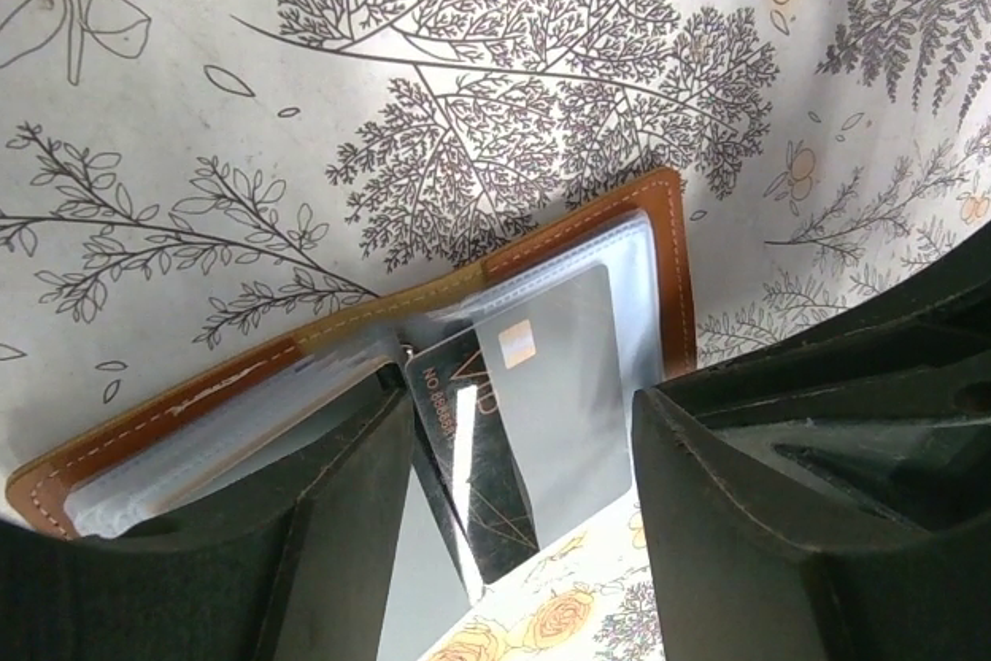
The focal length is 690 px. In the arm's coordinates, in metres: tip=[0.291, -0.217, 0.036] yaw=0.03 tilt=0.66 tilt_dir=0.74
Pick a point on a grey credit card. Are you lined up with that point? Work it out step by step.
Grey credit card: at (558, 398)
Going straight down, the gripper lands at: (496, 367)
Gap right in the image ~ 0.018 m
Gap up in the image ~ -0.015 m
Image right, in the arm's axes = (cos(yaw), sin(yaw)) = (cos(0.03), sin(0.03)) = (1.000, 0.030)
Image up, in the arm's axes = (-sin(yaw), cos(yaw)) = (-0.030, 1.000)
Move = gap right * image right + gap up * image up = 0.018 * (1.000, 0.030) + (-0.015) * (-0.030, 1.000) = (0.018, -0.014) m
Target = tip + move = (0.291, -0.217) + (0.018, -0.014) = (0.309, -0.231) m
Distance to move = sqrt(0.018**2 + (-0.014)**2) = 0.023 m
Lined up (within 0.02 m)? 0.023 >= 0.02, so no
